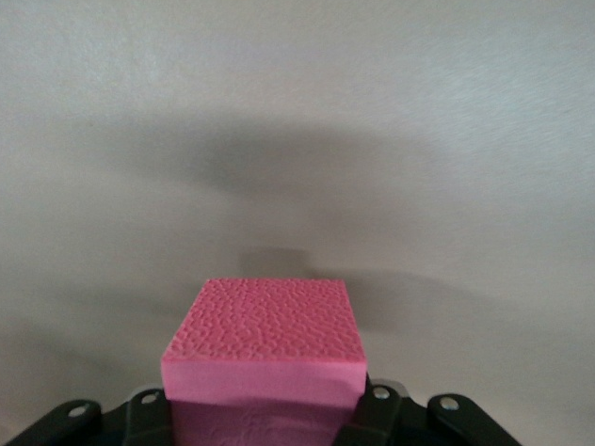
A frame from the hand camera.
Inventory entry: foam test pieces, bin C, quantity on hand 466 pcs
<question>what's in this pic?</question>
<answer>A pink block with a textured top sits between black gripper parts, in front of a plain pale surface.</answer>
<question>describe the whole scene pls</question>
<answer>A pink block with a bumpy top face is at the bottom centre, with black gripper parts and metal screws on either side. Behind it is a plain greyish-beige surface with soft, blurry shadows. Nothing else is in view.</answer>
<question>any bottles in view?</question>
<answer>No, none visible.</answer>
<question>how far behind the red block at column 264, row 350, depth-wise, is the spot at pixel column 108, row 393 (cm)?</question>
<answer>15.9 centimetres</answer>
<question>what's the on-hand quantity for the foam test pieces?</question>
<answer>466 pcs</answer>
